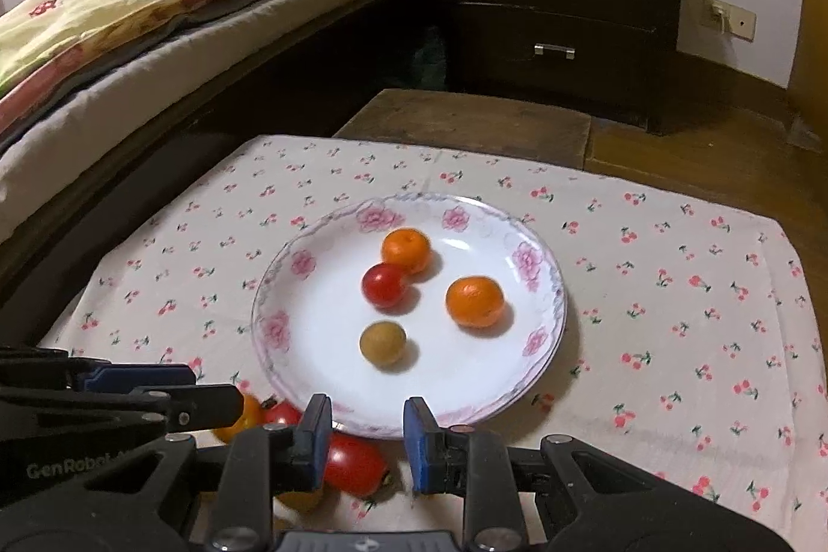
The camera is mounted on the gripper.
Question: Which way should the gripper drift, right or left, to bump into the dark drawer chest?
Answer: right

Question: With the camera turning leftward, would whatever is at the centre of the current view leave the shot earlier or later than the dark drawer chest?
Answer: later

